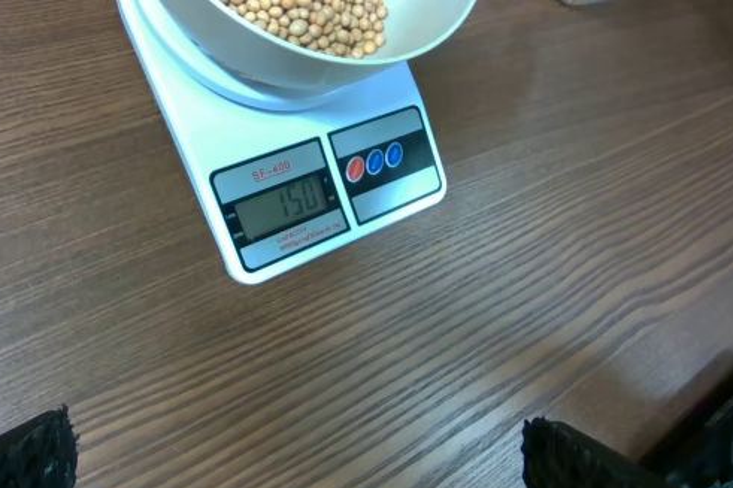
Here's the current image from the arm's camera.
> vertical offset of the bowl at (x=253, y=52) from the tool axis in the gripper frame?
6.5 centimetres up.
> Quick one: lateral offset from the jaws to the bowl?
2.3 centimetres left.
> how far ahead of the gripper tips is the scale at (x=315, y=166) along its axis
Approximately 19.5 centimetres.
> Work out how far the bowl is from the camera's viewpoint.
Approximately 19.0 centimetres.
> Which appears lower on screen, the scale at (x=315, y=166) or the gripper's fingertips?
The gripper's fingertips.
